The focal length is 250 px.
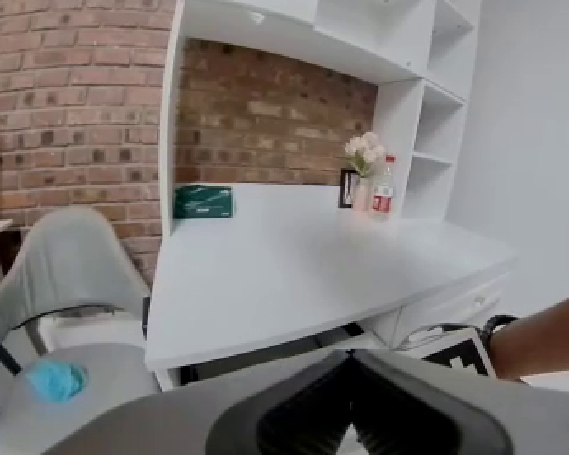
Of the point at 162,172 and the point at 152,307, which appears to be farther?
the point at 162,172

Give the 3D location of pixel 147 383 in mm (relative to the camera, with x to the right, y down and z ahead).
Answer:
(-365, 389, 573)

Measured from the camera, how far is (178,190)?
0.71 meters

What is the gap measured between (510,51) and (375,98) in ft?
2.56

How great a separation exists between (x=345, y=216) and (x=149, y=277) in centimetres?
74.9

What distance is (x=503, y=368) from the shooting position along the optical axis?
0.422 feet

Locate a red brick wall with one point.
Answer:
(37, 17)

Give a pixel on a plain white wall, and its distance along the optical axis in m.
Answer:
(564, 79), 0.522 m

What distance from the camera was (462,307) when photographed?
1.688 feet

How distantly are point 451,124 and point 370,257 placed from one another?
75.5cm

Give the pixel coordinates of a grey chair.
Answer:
(68,294)

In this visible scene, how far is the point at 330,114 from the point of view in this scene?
924 millimetres

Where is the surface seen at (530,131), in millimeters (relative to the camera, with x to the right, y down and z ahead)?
(1077, -446, 723)

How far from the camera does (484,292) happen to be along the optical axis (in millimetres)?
548

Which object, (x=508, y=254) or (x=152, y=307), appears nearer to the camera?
(x=152, y=307)

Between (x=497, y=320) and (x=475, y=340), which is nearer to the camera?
(x=475, y=340)

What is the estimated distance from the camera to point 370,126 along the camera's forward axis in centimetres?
99.8

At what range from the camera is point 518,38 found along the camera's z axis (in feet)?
2.19

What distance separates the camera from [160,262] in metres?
0.46

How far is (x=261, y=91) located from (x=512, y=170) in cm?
116.1

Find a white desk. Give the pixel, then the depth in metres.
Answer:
(300, 269), 0.469 metres
